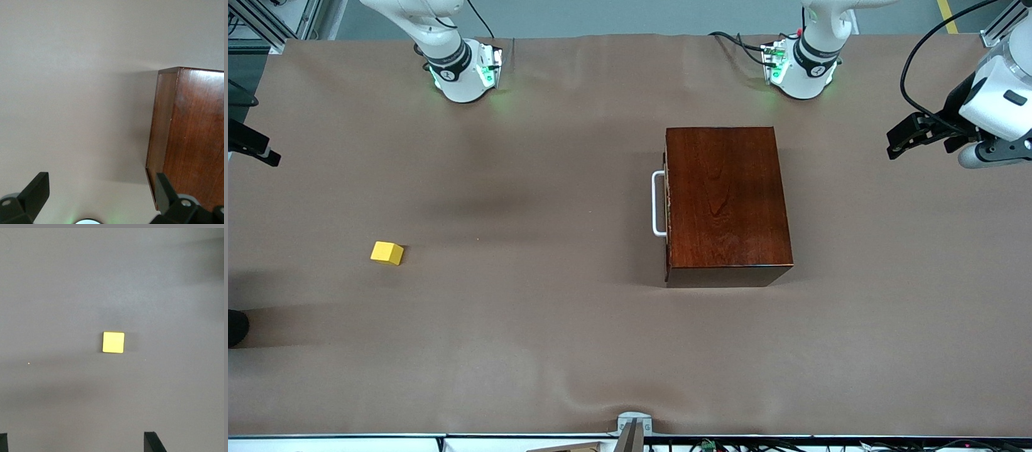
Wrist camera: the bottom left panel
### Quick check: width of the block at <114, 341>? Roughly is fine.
~0.05 m

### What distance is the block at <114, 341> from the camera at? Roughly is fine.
~0.56 m

